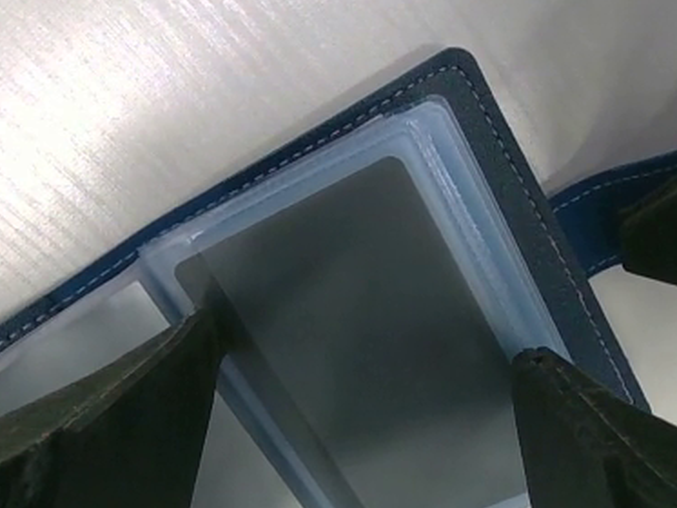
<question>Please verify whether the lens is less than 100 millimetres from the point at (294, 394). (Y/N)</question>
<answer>N</answer>
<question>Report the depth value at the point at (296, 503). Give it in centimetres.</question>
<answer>17.0 centimetres from the camera.</answer>
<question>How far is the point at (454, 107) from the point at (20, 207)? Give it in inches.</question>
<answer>~3.7 inches</answer>
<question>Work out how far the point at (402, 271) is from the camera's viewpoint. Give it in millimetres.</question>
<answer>Around 146 millimetres.</answer>
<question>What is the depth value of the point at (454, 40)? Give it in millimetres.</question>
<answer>The camera is 152 millimetres from the point at (454, 40).</answer>
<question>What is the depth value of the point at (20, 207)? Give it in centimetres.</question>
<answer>15.2 centimetres from the camera.</answer>
